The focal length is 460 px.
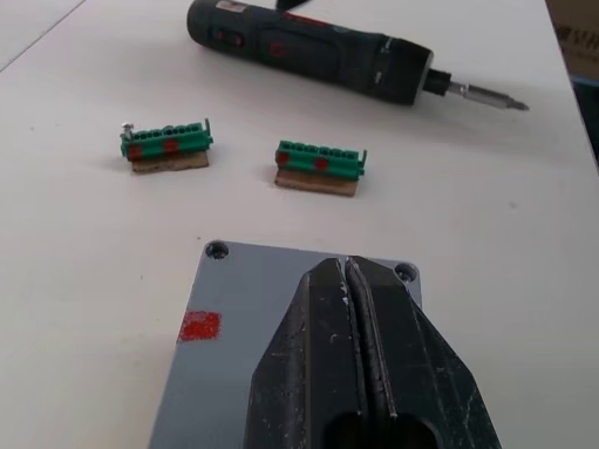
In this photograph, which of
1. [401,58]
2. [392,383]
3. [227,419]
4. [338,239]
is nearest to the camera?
[392,383]

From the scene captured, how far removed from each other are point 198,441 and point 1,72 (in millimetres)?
306

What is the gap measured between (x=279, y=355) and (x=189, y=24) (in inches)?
11.96

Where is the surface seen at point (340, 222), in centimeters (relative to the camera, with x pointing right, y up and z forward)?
(2.1, 0.1, 24.1)

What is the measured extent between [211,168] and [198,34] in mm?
115

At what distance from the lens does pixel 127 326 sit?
0.190 meters

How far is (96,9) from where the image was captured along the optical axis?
0.373m

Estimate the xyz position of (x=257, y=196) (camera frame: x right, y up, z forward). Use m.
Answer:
(-0.022, 0.015, 0.248)

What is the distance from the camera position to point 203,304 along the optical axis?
5.48 inches

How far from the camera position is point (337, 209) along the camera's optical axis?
0.808 feet

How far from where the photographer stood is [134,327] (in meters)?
0.190

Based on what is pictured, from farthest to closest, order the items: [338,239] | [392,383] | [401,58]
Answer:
[401,58] → [338,239] → [392,383]

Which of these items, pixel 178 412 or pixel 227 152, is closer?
pixel 178 412

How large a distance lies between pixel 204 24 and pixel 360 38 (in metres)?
0.104

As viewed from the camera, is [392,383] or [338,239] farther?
[338,239]

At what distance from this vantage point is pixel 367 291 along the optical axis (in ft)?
0.248

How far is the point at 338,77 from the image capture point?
304 millimetres

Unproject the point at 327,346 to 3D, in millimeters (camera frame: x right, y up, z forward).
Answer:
(4, -17, 64)

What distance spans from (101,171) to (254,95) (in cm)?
11.1

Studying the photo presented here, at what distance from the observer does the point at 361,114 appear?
11.79 inches

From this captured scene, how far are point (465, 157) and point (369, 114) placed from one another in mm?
67

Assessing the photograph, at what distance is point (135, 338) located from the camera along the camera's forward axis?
0.613ft
